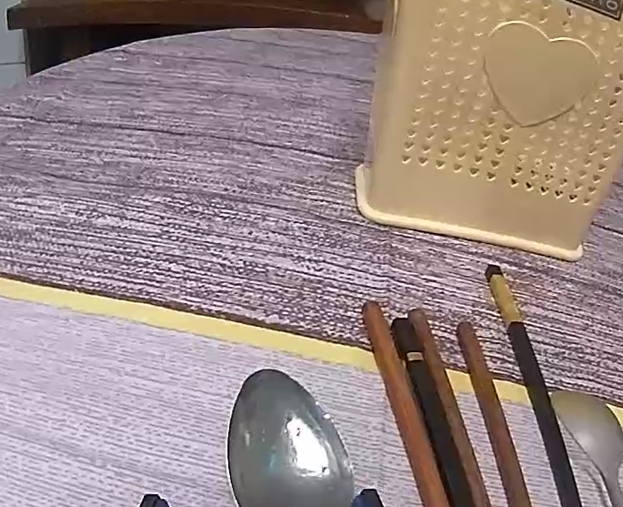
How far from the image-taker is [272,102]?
1.330 ft

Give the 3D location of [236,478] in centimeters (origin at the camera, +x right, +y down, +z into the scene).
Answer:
(-2.1, 6.4, 15.0)

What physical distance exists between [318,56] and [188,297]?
37.4 cm

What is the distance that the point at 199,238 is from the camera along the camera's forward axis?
0.254m

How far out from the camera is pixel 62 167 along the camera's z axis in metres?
0.298

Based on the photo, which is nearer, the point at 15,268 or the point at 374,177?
the point at 15,268

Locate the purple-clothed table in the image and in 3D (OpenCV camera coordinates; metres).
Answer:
(79,190), at (-0.118, -0.036, 0.270)

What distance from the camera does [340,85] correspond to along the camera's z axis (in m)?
0.462

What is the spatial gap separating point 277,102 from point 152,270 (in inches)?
8.56

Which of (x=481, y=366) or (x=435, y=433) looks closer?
(x=435, y=433)

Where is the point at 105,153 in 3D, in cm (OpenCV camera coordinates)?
(-12.0, -6.3, 31.4)

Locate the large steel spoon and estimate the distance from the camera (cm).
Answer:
(293,454), 14.9 cm

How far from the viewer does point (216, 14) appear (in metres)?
0.755

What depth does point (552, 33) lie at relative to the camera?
0.722 ft

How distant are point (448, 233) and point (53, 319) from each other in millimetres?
195

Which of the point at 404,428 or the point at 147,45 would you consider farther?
the point at 147,45

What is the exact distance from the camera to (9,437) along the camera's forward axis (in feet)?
0.505

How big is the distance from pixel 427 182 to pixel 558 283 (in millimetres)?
86

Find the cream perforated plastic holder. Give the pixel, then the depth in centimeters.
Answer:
[516,90], 23.9 centimeters

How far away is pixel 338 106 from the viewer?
1.370ft
